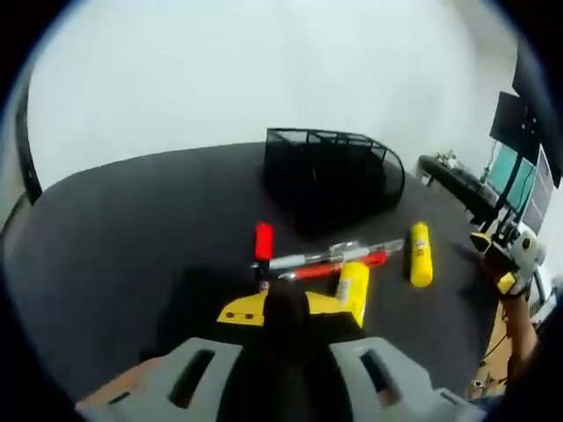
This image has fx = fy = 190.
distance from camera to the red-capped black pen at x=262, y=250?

176 mm

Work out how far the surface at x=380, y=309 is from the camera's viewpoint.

148 mm

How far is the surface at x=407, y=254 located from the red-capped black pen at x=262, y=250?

200 mm

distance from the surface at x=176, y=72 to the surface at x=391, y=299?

563 mm

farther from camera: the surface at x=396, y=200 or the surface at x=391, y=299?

the surface at x=396, y=200

